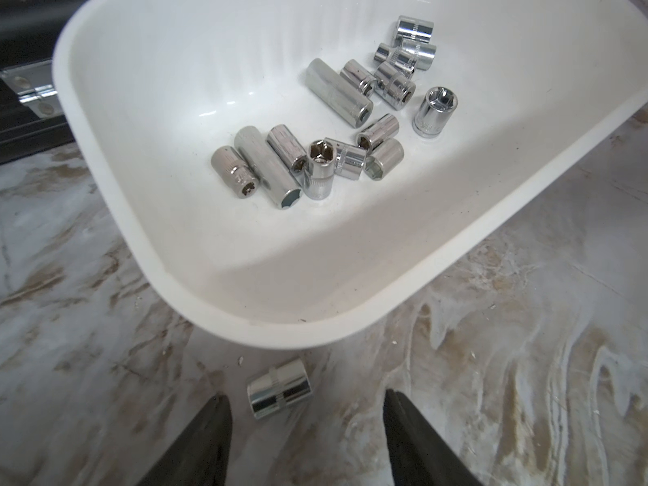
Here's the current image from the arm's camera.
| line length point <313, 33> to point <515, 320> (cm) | 20.1 |
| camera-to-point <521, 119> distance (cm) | 18.8 |
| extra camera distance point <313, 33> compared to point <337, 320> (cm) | 11.1 |
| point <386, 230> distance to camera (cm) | 15.5 |
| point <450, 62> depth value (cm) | 20.3 |
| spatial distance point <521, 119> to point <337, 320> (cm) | 19.4 |
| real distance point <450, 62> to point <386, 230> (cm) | 13.4 |
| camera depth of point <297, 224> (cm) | 15.0 |
